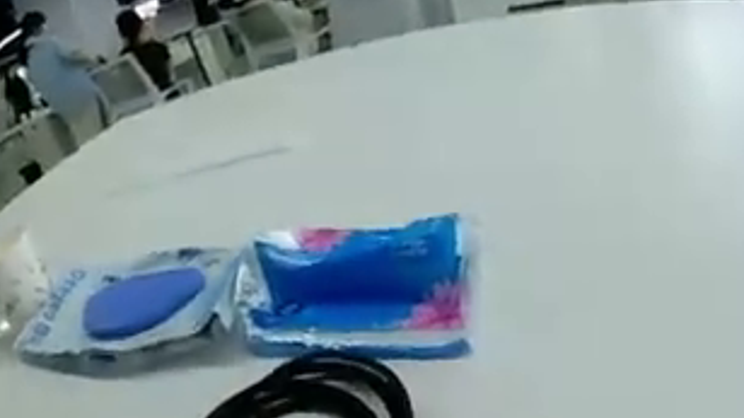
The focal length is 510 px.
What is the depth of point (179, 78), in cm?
330.8
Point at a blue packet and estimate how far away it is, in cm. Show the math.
Pixel: (317, 288)
Edges: (237, 286), (467, 286)
Size in the image = 467 - 237 = 230 px
Physical size ~ 13.4 cm
Distance from the camera = focal length * physical size / size in the image = 510 * 13.4 / 230 = 29.7 cm
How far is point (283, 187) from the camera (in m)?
0.479
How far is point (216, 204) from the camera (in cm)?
50.7
